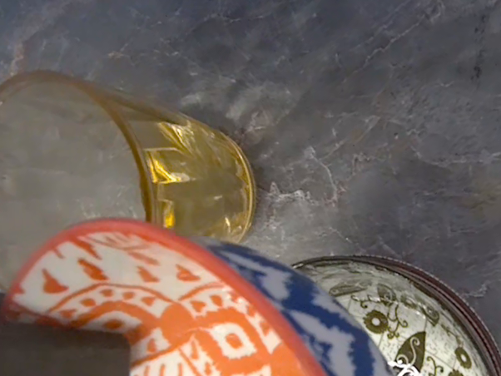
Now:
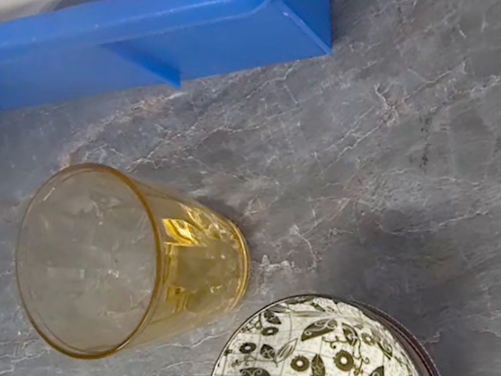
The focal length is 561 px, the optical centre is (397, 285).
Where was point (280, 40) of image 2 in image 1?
out of view
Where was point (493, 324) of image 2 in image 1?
out of view
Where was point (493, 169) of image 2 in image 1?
out of view
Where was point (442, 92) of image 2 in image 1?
out of view
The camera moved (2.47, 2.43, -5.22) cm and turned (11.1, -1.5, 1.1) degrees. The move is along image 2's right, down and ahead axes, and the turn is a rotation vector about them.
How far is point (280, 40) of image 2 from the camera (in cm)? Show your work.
Same point in image 1: out of view, so can't triangulate
Estimated depth ≈ 28.7 cm
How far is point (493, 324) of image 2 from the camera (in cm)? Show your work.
Same point in image 1: out of view, so can't triangulate
Estimated depth ≈ 29.3 cm
